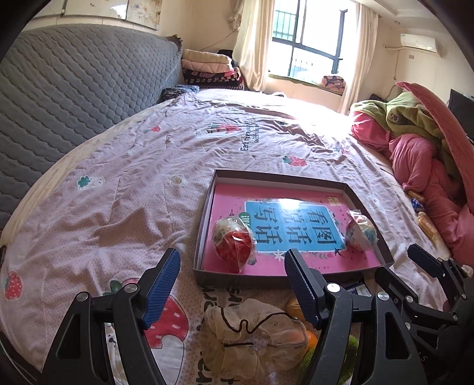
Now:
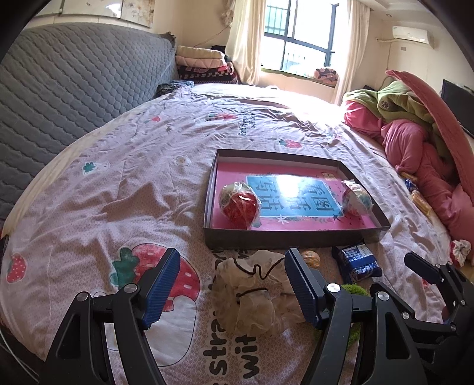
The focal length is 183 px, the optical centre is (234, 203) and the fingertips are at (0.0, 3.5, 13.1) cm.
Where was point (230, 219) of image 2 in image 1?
[222, 259]
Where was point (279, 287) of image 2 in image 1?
[267, 338]
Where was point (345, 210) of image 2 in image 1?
[348, 243]
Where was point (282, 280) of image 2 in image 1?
[270, 333]
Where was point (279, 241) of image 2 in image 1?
[273, 284]
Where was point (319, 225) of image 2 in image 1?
[319, 261]
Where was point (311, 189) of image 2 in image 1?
[313, 217]
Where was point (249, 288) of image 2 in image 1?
[235, 341]
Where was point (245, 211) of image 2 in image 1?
[238, 253]
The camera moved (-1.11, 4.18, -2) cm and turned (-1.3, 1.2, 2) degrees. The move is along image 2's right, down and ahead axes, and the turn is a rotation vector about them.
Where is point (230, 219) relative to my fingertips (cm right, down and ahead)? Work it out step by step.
Match in image 1: (222, 259)
Lens distortion: small
Without the rotation = (222, 259) rotated by (1.3, -1.2, -2) degrees = (220, 255)
Disparity in y = 255 - 219 = 36 px
Pixels from centre = 255 - 203 = 52 px
Depth = (focal length * move down - pixels from centre * move ahead) / disparity = (183 * 4.18 - 52 * (-2)) / 36 = (764.94 - (-104)) / 36 = 868.94 / 36 = 24.1 cm
Right of the camera = (x - centre x) * depth / focal length = (230 - 234) * 24.1 / 183 = -0.5 cm
Down from the camera = (y - centre y) * depth / focal length = (219 - 203) * 24.1 / 183 = 2.1 cm
Offset = (right, down, depth) - fingertips = (-0.5, 2.1, 24.1) - (0.0, 3.5, 13.1) = (-0.5, -1.4, 11.0) cm
Would the fingertips close on that exact spot? no
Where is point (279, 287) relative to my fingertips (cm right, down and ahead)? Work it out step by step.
Match in image 1: (267, 338)
Lens distortion: too large to triangulate
Depth by eye ~ 15.1 cm
Right of the camera ~ 4.1 cm
Down from the camera ~ 7.6 cm
Offset = (right, down, depth) - fingertips = (4.1, 7.6, 15.1) - (0.0, 3.5, 13.1) = (4.1, 4.1, 2.0) cm
Would the fingertips close on that exact spot? no
